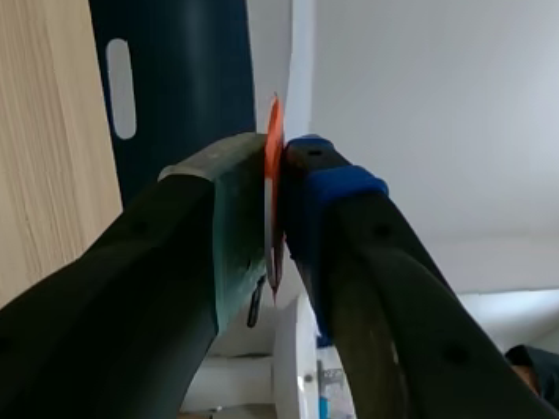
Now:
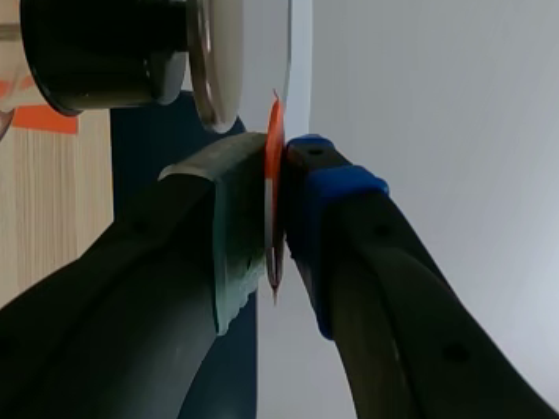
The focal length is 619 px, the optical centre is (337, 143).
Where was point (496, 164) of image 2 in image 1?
out of view
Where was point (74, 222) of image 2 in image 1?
[43, 13]
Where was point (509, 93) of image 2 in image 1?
out of view
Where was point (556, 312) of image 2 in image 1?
[555, 111]
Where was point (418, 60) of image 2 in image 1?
out of view
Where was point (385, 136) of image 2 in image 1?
out of view
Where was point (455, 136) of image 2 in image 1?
out of view
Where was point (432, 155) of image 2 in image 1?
out of view
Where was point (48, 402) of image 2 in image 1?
on the gripper
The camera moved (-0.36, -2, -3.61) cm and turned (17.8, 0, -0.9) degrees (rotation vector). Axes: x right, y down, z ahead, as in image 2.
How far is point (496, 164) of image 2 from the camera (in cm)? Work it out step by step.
Same point in image 1: out of view, so can't triangulate
Depth ~ 121.4 cm
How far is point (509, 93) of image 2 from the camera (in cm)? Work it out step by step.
Same point in image 1: out of view, so can't triangulate
Depth ~ 111.0 cm
